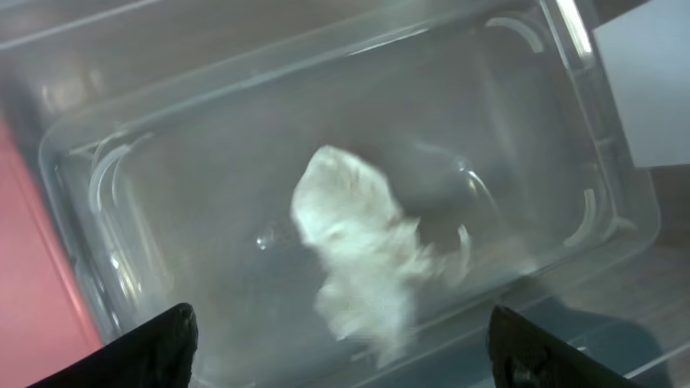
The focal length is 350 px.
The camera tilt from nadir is 7 deg.
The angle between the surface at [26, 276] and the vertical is 83 deg.
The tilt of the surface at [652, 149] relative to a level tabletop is 89 deg.
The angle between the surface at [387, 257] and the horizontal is 2 deg.
